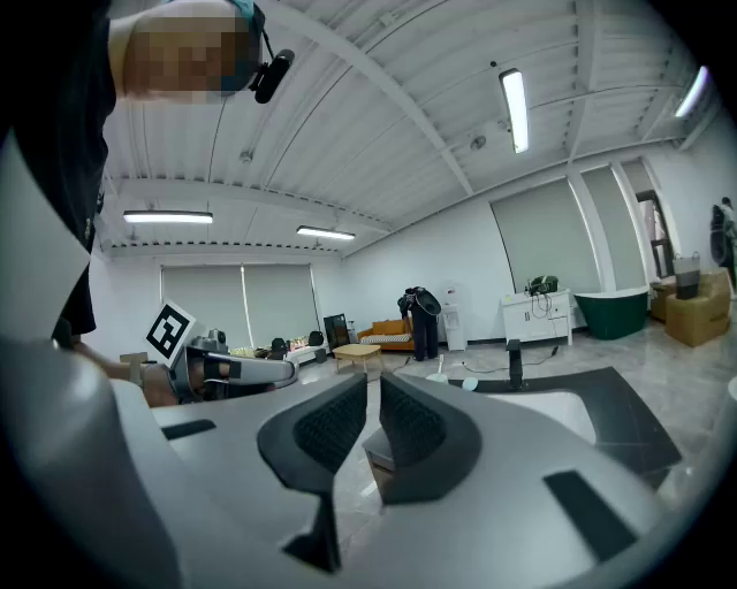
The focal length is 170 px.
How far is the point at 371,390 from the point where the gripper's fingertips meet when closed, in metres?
2.43

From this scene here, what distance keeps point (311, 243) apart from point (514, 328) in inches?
176.39

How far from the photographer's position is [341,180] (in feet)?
6.92

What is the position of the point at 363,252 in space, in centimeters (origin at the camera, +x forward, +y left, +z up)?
(461.8, 30.7, 100.7)

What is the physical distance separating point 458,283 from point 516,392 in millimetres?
2909

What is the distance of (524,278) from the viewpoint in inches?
94.84

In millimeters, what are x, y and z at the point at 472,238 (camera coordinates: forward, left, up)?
(2902, -1809, 945)

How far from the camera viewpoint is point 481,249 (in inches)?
110.81

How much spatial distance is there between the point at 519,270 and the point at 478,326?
122.6 cm

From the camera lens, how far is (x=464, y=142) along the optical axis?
1.61 meters

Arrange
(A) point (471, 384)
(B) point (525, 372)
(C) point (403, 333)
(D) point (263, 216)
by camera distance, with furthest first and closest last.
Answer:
(C) point (403, 333)
(D) point (263, 216)
(B) point (525, 372)
(A) point (471, 384)

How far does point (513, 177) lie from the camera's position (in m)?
2.10

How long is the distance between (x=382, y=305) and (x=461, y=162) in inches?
131.26

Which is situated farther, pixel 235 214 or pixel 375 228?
pixel 375 228

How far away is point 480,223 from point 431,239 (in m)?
1.01

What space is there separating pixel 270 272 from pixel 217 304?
1410 mm

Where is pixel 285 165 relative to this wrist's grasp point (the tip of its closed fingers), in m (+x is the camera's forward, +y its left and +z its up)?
(1.491, 1.012, 1.472)

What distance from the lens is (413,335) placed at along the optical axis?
281.1 cm

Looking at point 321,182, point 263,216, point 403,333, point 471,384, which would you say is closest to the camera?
point 471,384

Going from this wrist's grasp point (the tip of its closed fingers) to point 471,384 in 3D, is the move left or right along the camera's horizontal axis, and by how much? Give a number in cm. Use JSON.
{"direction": "right", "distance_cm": 39.7}

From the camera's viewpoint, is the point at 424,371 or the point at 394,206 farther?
the point at 394,206

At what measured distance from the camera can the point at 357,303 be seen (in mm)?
4840

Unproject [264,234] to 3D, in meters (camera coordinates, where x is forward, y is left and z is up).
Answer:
(3.070, 2.220, 1.122)

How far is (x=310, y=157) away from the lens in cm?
158.8

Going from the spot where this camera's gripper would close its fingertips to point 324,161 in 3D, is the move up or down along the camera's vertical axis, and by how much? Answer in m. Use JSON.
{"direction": "up", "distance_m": 1.547}

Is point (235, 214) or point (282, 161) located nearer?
point (282, 161)

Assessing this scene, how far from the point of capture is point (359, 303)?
15.700 feet
